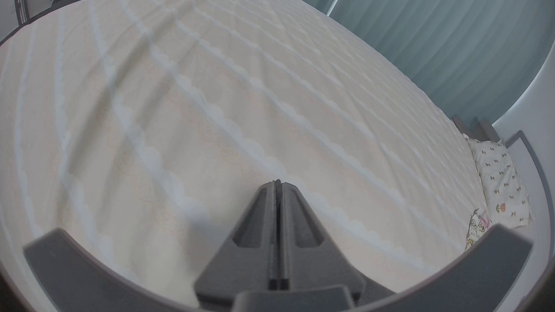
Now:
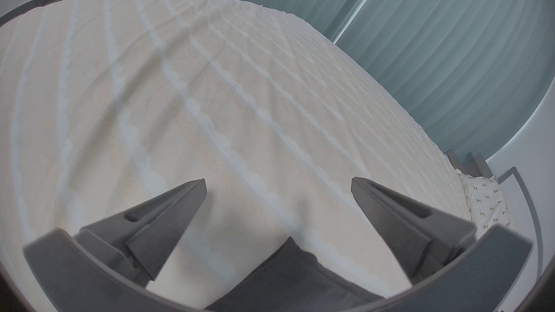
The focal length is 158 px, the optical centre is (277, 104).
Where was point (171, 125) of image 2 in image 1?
[163, 101]
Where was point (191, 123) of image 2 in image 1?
[182, 97]
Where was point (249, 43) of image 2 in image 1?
[237, 20]
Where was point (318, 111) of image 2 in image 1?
[313, 77]
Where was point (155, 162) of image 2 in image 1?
[150, 137]
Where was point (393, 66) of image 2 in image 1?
[389, 33]
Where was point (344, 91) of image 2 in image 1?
[340, 58]
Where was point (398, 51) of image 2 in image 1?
[393, 17]
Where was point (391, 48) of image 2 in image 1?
[386, 15]
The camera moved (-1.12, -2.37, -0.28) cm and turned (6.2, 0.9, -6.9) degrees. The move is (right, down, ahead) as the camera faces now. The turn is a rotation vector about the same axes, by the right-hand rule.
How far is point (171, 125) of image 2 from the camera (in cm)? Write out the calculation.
Match in image 1: (163, 101)
Lens distortion: too large to triangulate
Estimated depth ~ 14.6 cm
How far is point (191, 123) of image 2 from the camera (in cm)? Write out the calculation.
Match in image 1: (182, 97)
Lens distortion: too large to triangulate
Estimated depth ~ 15.9 cm
